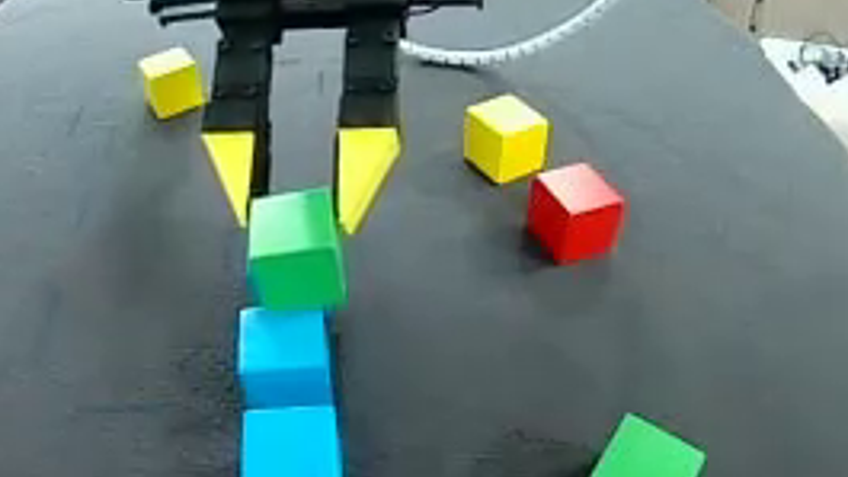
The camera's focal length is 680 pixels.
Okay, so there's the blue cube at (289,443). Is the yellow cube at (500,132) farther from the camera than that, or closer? farther
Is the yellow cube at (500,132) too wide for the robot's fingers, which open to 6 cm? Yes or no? No.
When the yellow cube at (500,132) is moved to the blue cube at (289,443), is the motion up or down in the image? down
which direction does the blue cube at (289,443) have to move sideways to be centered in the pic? right
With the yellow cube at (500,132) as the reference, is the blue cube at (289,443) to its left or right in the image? left
